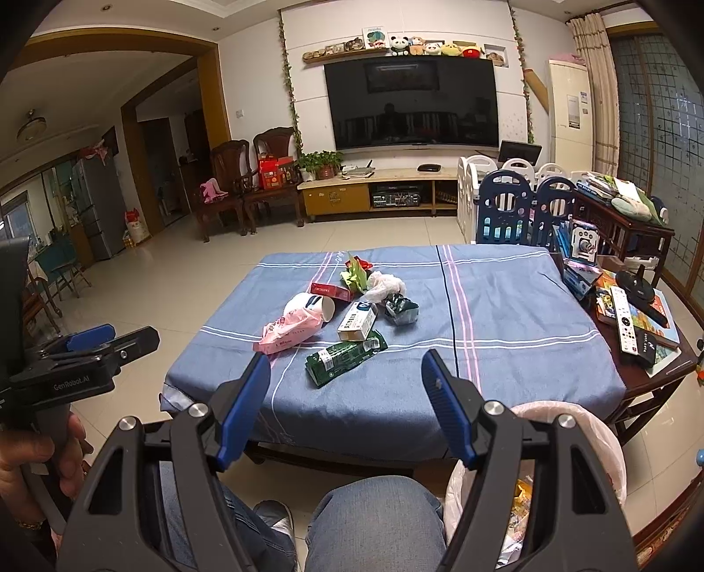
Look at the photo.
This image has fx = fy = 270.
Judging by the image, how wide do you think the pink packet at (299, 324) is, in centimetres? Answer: 5.9cm
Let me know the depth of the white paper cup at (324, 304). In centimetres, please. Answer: 53.6cm
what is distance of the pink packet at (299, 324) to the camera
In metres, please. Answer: 0.474m
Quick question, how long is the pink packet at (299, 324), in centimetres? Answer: 14.1cm
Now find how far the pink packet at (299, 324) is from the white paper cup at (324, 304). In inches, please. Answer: 3.1in
